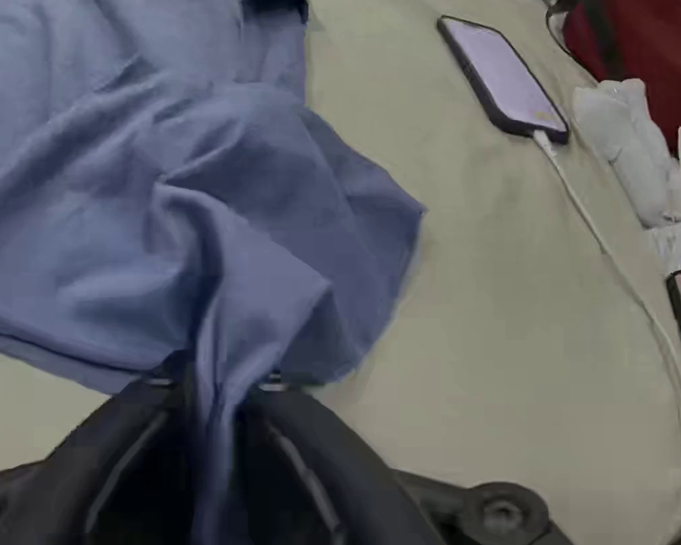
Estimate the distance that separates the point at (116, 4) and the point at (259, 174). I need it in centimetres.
21.3 cm
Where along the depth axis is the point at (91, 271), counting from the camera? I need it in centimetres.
11.0 cm
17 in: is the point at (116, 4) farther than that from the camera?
no
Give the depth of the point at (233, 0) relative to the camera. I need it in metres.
0.233 m
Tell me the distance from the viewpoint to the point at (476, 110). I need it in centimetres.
24.8 cm
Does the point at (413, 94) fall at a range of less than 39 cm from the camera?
yes
